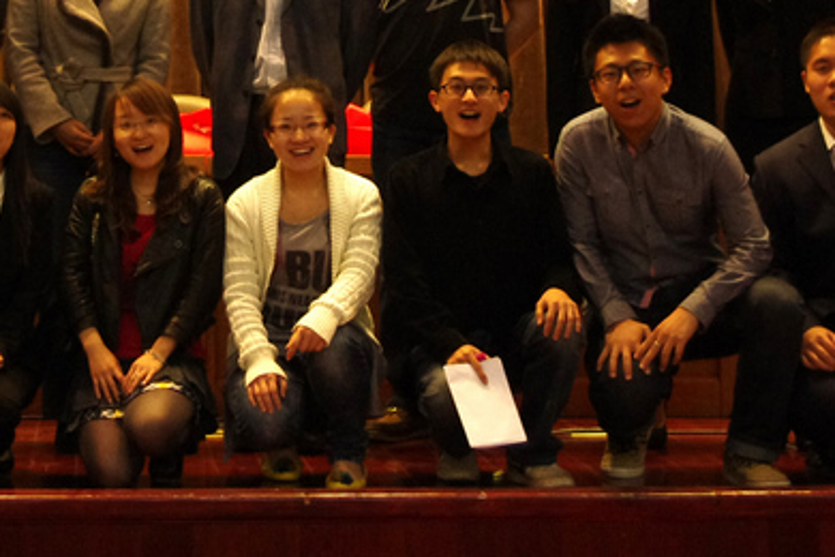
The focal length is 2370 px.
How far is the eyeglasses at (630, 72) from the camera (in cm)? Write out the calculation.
Opposite edges: (591, 81), (657, 65)
Real size ≈ 15.9 cm
Size in pixels = √((657 - 591)² + (81 - 65)²) = 68 px
Depth = focal length × real size / size in pixels = 2370 × 15.9 / 68 = 554.2 cm
